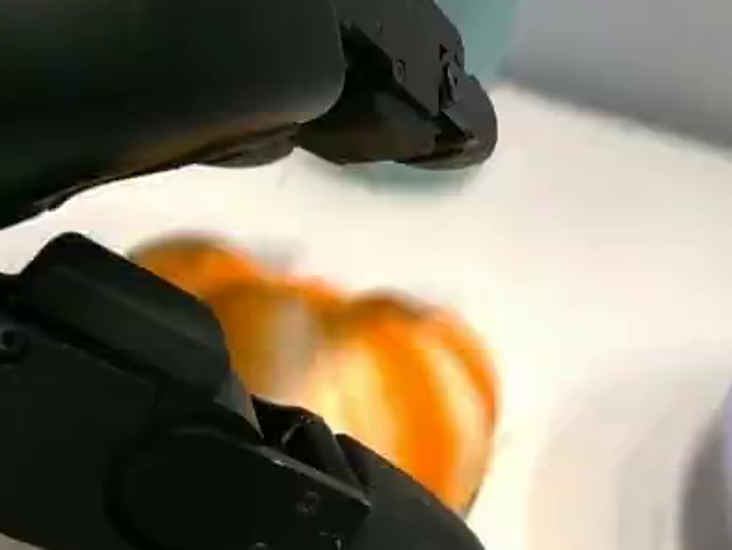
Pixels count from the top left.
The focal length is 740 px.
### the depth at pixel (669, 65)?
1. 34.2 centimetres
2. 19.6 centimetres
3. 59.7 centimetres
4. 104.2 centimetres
3

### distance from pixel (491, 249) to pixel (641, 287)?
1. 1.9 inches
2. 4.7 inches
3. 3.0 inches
3

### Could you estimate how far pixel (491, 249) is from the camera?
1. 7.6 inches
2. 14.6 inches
2

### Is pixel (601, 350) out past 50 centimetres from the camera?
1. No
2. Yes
1

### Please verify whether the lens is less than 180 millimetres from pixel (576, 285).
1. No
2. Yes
1

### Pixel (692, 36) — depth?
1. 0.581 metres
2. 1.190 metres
1

